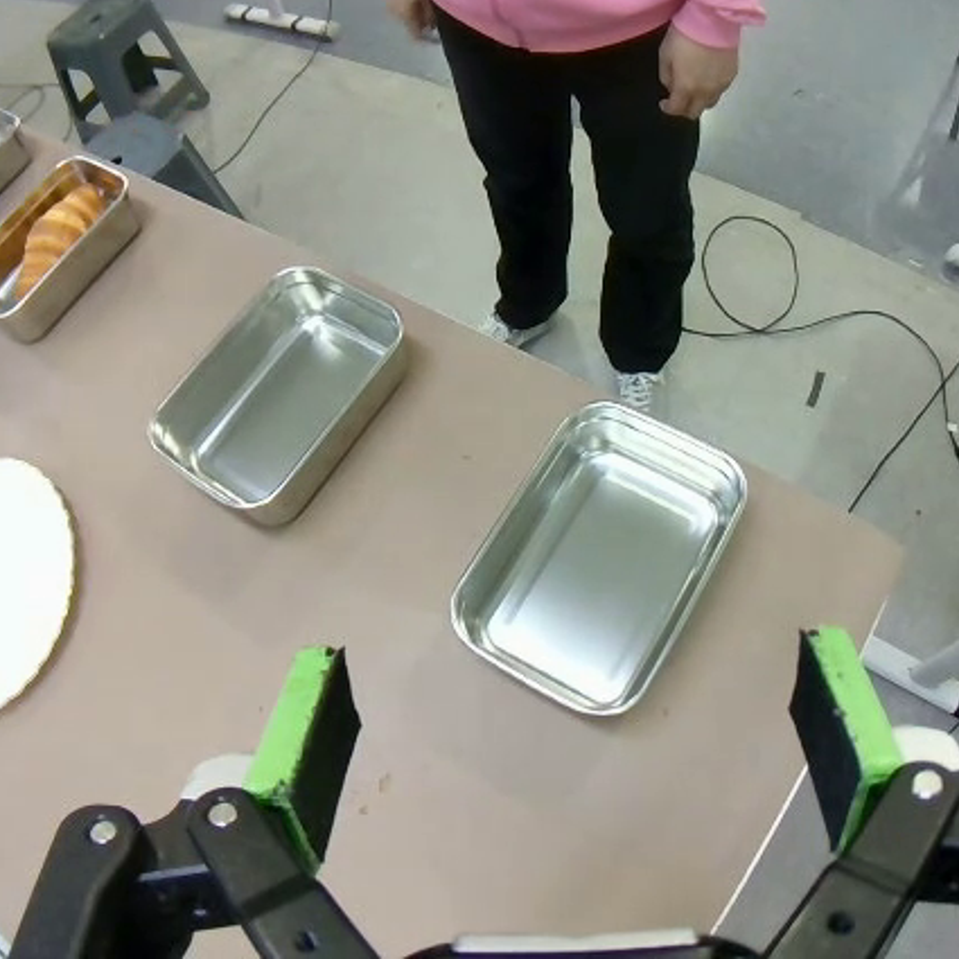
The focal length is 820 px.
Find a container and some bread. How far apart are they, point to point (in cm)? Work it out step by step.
Container: at (578, 596), depth ≈ 53.4 cm
Bread: at (71, 215), depth ≈ 68.9 cm
Gap across the image ≈ 57.7 cm
Depth gap = 68.9 − 53.4 = 15.5 cm
Distance = √(gap across the image² + depth gap²) = √(57.7² + 15.5²) = 59.7 cm
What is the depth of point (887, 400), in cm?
160.5
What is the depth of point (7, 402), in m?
0.642
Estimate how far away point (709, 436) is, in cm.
159.6
